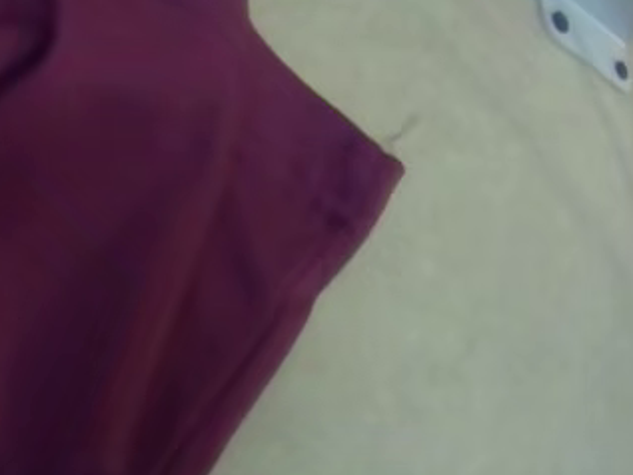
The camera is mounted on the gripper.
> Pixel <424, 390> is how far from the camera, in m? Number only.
0.167
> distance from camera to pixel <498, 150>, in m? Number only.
0.199
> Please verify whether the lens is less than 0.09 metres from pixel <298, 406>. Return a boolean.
false
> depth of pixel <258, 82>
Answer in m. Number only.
0.154
